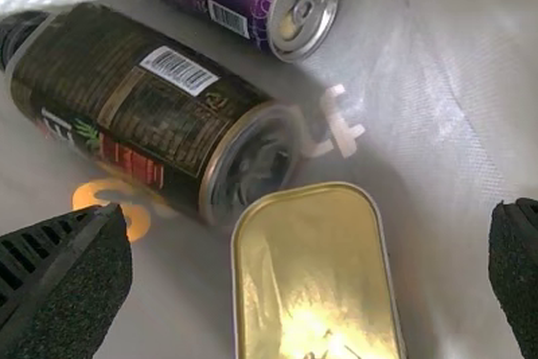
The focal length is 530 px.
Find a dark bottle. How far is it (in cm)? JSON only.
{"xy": [137, 101], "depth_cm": 21.8}
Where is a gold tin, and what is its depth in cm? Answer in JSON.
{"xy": [320, 317], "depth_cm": 18.1}
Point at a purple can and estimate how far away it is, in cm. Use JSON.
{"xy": [281, 2], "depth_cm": 25.7}
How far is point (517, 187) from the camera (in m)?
0.237
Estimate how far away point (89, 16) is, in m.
0.244
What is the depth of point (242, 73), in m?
0.290
